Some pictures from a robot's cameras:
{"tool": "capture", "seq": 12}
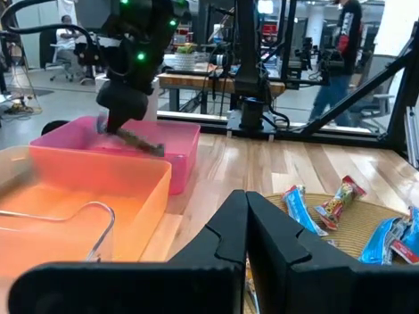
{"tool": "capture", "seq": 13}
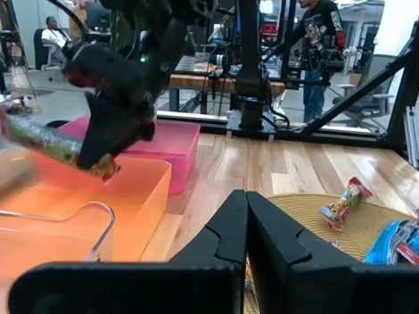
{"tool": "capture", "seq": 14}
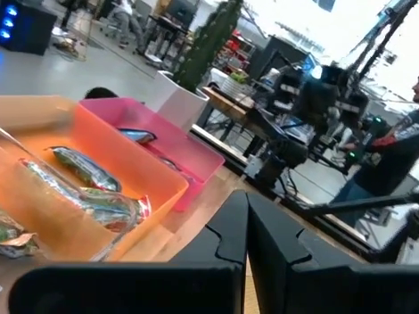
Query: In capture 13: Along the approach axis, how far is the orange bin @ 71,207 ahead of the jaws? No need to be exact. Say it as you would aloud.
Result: Twenty-six centimetres
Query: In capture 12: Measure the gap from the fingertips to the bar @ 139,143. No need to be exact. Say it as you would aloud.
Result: Forty centimetres
